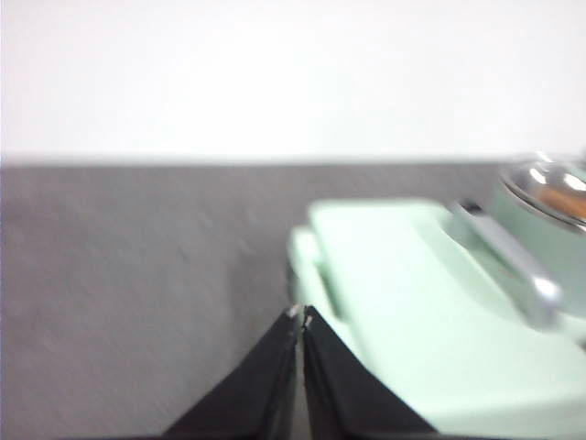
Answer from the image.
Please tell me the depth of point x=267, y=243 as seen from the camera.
21.4 in from the camera.
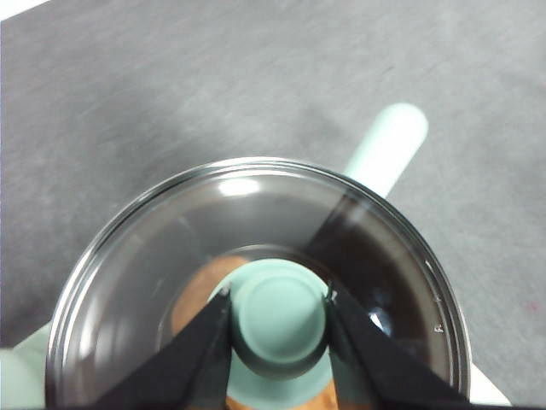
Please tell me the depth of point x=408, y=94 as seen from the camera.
15.6 in from the camera.
